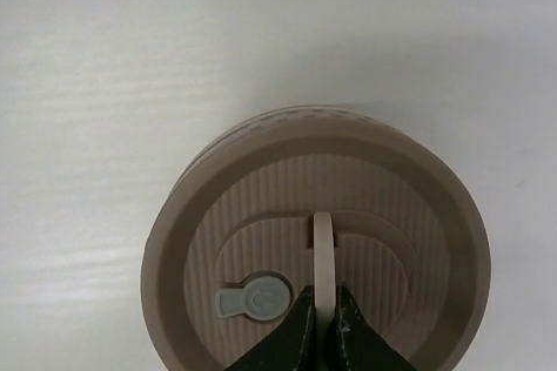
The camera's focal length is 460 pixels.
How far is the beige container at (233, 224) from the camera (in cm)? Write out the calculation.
Actual span ≈ 10.6 cm
Opposite edges: (148, 242), (487, 245)
Span in the image = √((487 - 148)² + (245 - 242)²) = 339 px
Distance from the camera = focal length × actual span / span in the image = 460 × 10.6 / 339 = 14.4 cm
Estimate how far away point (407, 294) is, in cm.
15.2
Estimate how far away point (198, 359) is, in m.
0.151
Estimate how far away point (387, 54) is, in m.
0.189
